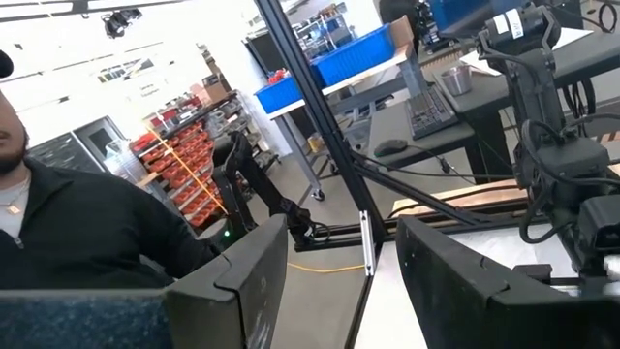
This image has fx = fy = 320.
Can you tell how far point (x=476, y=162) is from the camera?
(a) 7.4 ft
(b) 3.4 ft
b
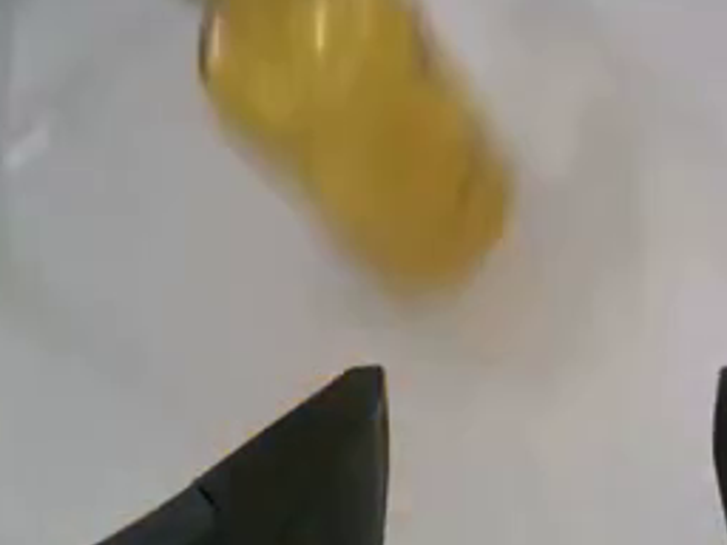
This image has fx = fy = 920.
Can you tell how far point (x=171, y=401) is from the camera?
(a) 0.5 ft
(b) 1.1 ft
b
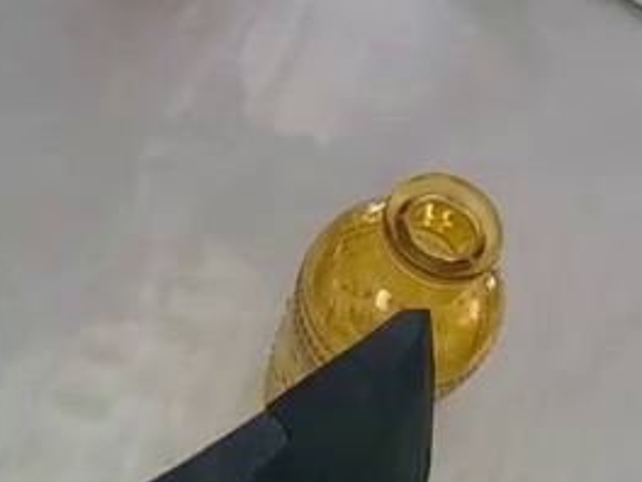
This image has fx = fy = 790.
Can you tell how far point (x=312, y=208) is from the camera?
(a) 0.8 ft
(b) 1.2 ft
b
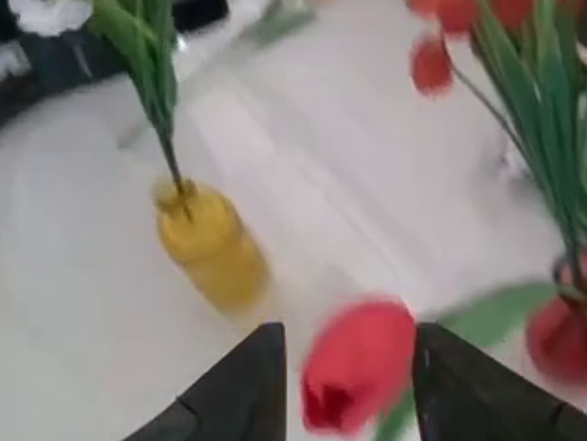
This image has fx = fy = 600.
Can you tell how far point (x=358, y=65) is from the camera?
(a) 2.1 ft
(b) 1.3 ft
a
